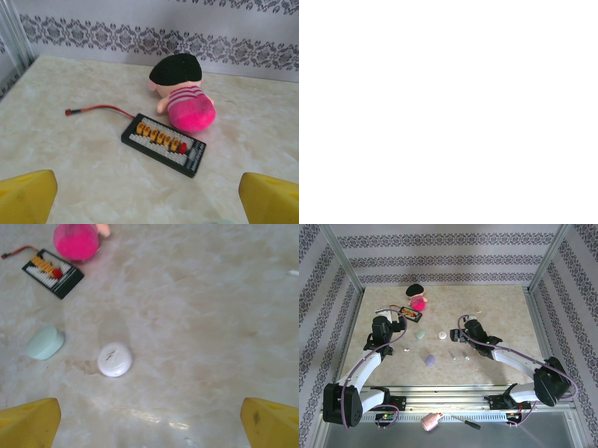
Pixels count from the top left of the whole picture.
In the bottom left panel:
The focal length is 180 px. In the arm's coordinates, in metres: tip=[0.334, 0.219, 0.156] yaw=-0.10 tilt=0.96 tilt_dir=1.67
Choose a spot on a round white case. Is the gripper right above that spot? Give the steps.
Round white case: at (114, 359)
Spot straight below the gripper: (181, 421)
Offset right in the image ≈ -0.081 m
Offset up in the image ≈ 0.077 m
Image right, in the arm's axes = (cos(yaw), sin(yaw)) = (cos(-0.10), sin(-0.10)) = (0.995, -0.100)
Image up, in the arm's axes = (-sin(yaw), cos(yaw)) = (0.100, 0.995)
Move = offset right × image right + offset up × image up = -0.081 × (0.995, -0.100) + 0.077 × (0.100, 0.995) = (-0.073, 0.085) m
Target = tip + move = (0.334, 0.219) + (-0.073, 0.085) = (0.261, 0.304) m
Distance to move = √((-0.073)² + 0.085²) = 0.112 m
Lined up (within 0.02 m)? 0.112 ≥ 0.02, so no
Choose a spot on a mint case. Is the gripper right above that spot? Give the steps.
Mint case: at (45, 343)
Spot straight below the gripper: (181, 421)
Offset right in the image ≈ -0.197 m
Offset up in the image ≈ 0.113 m
Image right, in the arm's axes = (cos(yaw), sin(yaw)) = (cos(-0.10), sin(-0.10)) = (0.995, -0.100)
Image up, in the arm's axes = (-sin(yaw), cos(yaw)) = (0.100, 0.995)
Move = offset right × image right + offset up × image up = -0.197 × (0.995, -0.100) + 0.113 × (0.100, 0.995) = (-0.185, 0.132) m
Target = tip + move = (0.334, 0.219) + (-0.185, 0.132) = (0.149, 0.351) m
Distance to move = √((-0.185)² + 0.132²) = 0.227 m
Lined up (within 0.02 m)? 0.227 ≥ 0.02, so no
